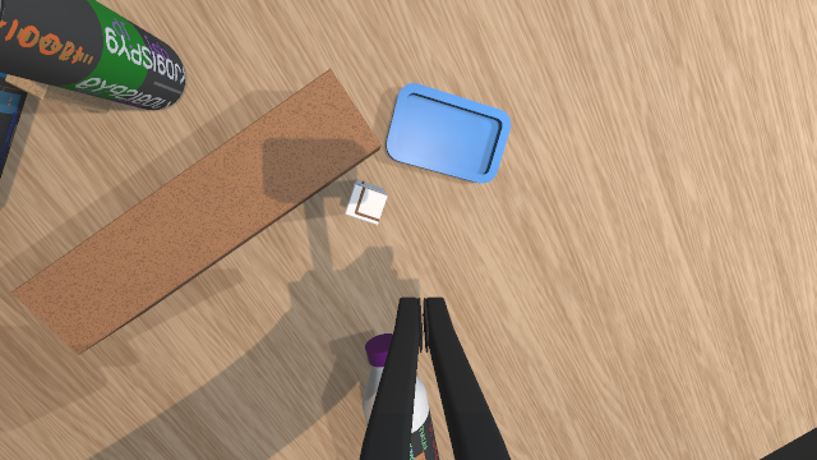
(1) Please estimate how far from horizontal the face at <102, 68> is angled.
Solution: Approximately 90°
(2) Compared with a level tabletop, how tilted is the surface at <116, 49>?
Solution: Approximately 90°
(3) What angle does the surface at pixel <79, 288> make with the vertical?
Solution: Approximately 90°
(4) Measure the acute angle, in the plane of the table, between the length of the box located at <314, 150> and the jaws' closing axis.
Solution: Approximately 34°
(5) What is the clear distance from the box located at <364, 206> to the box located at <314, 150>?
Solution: Approximately 0.4 in
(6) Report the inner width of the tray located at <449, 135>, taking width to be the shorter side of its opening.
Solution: Approximately 1.9 in
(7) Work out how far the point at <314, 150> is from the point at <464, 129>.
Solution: Approximately 5.1 in
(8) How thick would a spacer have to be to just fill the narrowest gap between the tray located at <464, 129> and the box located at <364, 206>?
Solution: Approximately 1.0 in
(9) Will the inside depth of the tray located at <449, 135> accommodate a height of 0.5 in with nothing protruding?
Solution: No
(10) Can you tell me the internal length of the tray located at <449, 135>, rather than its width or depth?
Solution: Approximately 3.3 in
